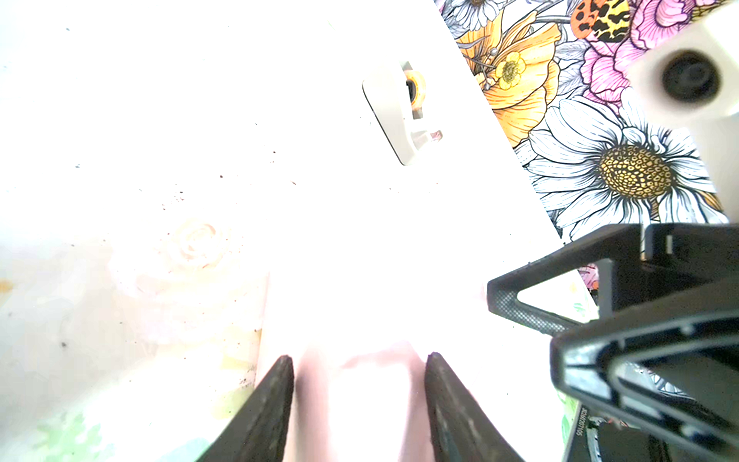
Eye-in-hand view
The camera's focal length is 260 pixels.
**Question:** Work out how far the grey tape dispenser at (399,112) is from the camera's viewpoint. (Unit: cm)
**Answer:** 30.7

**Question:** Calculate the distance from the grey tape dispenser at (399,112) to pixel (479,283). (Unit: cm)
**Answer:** 23.9

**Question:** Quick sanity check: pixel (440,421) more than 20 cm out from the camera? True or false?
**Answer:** false

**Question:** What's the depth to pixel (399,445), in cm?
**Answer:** 8.1

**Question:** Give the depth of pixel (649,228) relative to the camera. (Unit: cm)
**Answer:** 13.7

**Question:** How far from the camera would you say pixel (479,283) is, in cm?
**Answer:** 11.8

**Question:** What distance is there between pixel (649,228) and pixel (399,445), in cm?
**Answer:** 16.4

